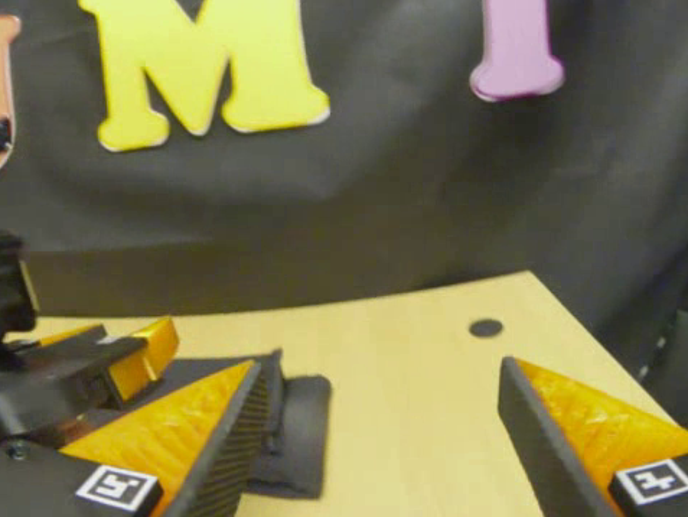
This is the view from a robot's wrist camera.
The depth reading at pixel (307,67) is 57 cm.
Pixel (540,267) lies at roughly 80 cm from the camera.
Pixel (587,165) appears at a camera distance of 69 cm.
